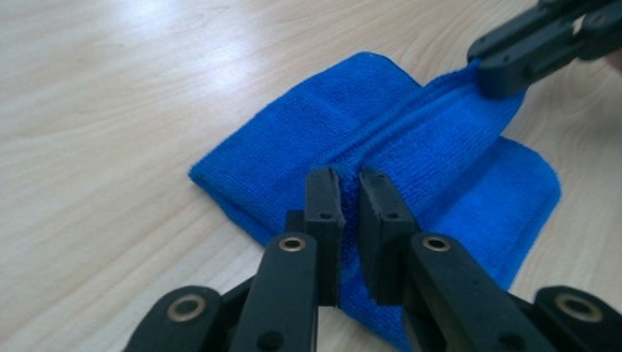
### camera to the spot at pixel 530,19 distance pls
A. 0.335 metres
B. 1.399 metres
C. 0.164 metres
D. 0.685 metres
C

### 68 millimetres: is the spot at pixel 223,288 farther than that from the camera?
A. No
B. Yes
B

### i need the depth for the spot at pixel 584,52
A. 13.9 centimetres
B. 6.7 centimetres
A

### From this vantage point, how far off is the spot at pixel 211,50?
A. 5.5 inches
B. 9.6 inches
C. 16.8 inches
B

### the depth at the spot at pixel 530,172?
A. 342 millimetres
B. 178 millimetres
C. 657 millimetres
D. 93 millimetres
B

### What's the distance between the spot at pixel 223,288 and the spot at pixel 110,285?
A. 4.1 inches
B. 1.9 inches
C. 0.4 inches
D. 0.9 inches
B

